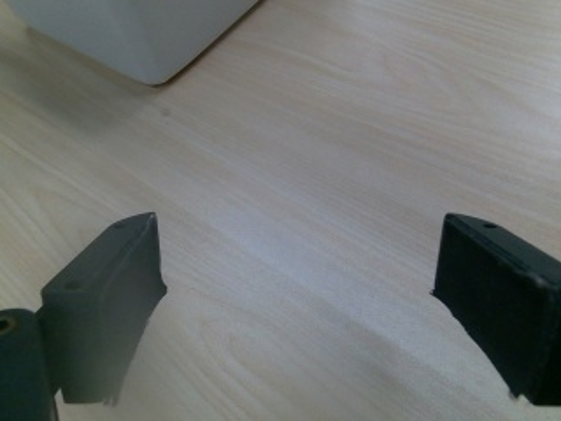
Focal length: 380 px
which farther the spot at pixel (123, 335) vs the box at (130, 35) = the box at (130, 35)
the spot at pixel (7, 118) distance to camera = 228 millimetres
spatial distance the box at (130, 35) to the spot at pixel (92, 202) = 89 millimetres
